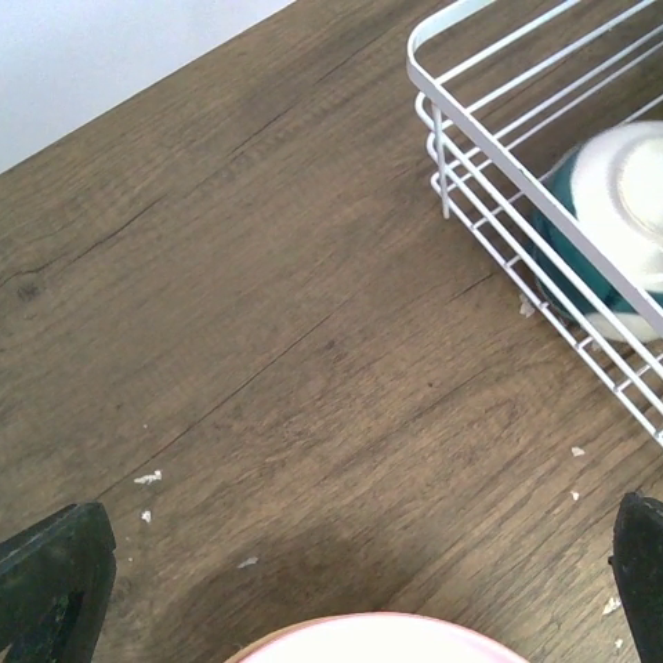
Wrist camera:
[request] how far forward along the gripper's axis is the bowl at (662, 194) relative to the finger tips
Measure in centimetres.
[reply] 17.5 cm.
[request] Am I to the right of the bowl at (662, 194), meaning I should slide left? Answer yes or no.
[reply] No.
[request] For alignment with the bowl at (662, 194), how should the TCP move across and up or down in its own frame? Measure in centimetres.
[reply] 13.6 cm to the right, 2.8 cm up.
